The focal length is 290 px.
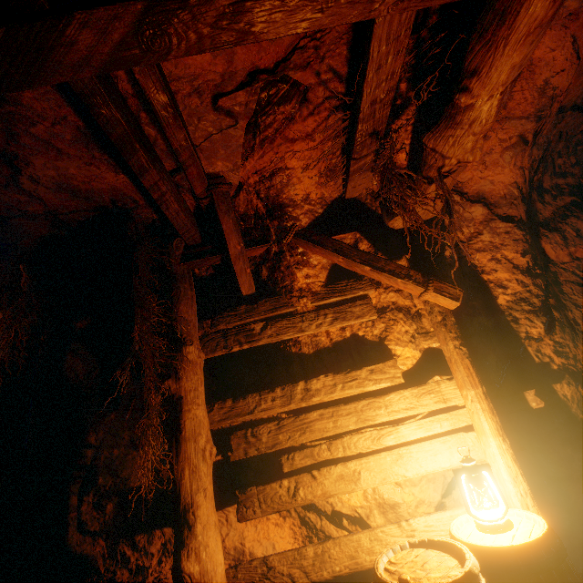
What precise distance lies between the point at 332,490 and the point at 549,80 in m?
4.24

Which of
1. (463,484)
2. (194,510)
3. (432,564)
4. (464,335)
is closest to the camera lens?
(432,564)

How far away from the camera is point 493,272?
11.3 feet

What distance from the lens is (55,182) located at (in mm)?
2604

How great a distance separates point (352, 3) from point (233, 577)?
4128 millimetres

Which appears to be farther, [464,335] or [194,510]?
[464,335]

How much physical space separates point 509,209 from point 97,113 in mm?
4065

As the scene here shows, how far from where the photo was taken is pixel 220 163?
108 inches

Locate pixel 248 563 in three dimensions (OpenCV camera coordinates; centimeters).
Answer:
(-36, 229, 246)

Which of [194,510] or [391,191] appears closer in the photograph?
[194,510]

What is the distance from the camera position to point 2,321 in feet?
9.25

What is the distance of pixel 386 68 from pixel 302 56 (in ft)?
2.04

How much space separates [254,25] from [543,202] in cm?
409

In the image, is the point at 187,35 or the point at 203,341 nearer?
the point at 187,35

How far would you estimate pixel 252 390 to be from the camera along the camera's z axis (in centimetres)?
331

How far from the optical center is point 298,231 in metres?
3.17

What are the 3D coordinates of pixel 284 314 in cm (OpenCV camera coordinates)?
(-8, 26, 331)

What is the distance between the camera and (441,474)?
3121 millimetres

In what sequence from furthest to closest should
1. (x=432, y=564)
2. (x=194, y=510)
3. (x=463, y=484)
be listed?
(x=194, y=510)
(x=463, y=484)
(x=432, y=564)

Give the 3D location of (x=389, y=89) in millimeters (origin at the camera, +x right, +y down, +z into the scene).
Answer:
(756, -1557, 2250)

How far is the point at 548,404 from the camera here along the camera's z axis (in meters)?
3.07

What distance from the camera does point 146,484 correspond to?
7.13 ft

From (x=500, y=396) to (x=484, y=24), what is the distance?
3172mm
